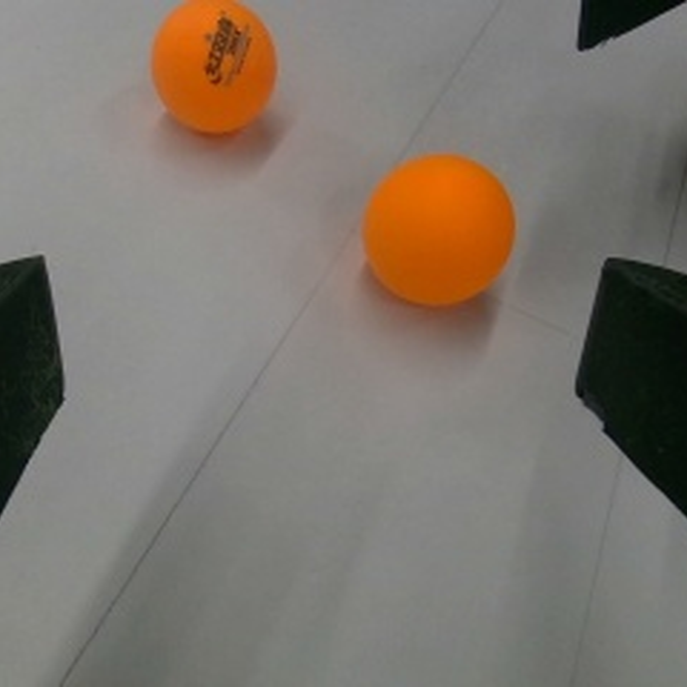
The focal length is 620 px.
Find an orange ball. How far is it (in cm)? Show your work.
Location: (216, 52)
Edge pixels: (153, 67), (276, 67)
Size in the image = 276 - 153 = 123 px
Actual size ~ 3.7 cm
Distance from the camera = focal length * actual size / size in the image = 620 * 3.7 / 123 = 18.7 cm
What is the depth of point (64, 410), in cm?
15.0
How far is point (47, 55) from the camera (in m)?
0.226
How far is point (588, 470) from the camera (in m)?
0.158
